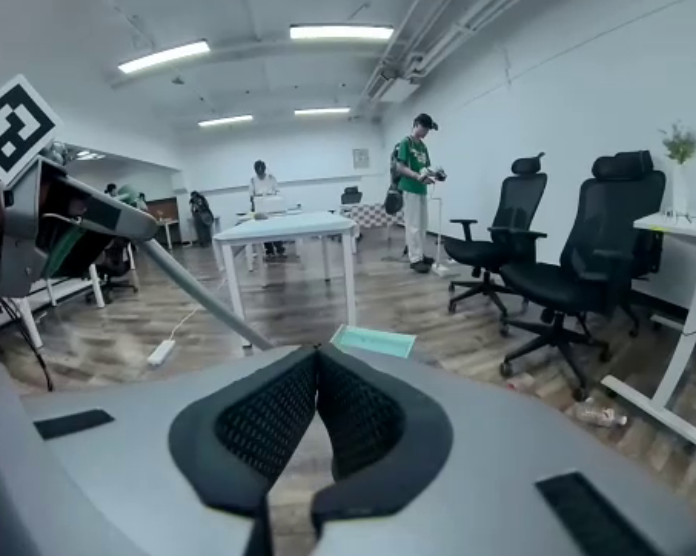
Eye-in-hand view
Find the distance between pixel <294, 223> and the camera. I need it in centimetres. approximately 142 centimetres
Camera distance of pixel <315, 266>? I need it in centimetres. approximately 307 centimetres
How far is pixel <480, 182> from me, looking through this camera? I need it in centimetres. approximately 285 centimetres
